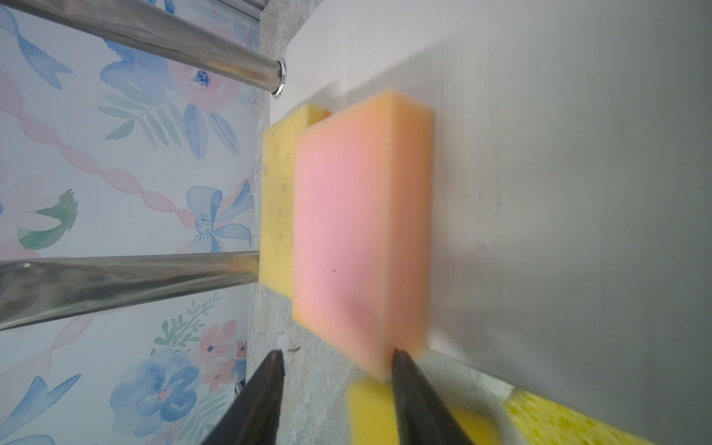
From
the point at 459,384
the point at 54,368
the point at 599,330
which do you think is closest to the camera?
the point at 599,330

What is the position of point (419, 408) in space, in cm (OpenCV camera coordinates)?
(2.2, 4.5, 6.5)

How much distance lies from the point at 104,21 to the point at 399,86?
0.187 m

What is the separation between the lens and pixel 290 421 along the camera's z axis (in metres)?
0.350

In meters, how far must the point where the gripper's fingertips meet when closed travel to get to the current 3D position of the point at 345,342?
0.016

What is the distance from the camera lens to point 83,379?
395 mm

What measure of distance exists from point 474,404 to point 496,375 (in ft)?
0.309

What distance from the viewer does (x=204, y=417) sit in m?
0.529

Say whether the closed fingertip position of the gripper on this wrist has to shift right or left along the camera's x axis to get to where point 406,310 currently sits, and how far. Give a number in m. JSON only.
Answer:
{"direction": "right", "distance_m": 0.029}

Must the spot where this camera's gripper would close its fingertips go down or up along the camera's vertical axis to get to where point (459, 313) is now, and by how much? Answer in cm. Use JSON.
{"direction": "up", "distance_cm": 1.7}

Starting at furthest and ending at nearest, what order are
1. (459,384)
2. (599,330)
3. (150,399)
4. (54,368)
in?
(150,399)
(54,368)
(459,384)
(599,330)

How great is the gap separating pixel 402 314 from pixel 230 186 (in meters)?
0.479

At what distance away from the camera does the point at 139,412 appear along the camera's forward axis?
452 mm

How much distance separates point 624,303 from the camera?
0.210 ft

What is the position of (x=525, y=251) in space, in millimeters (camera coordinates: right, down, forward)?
(61, 9, 81)

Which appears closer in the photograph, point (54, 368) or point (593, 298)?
point (593, 298)

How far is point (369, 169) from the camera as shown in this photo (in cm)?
9.6

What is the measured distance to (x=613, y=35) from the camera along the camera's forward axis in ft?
0.216

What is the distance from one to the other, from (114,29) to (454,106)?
0.694 ft

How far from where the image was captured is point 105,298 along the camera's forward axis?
6.12 inches

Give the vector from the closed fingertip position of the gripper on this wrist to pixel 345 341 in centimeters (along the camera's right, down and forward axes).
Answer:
(0.5, -0.2, 1.5)

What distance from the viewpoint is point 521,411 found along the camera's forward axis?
12.4 cm

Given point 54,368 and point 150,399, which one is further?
point 150,399

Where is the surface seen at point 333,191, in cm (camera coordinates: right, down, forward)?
(-0.2, -1.3, 11.5)

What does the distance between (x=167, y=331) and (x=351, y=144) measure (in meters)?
0.527

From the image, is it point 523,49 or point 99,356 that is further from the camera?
point 99,356
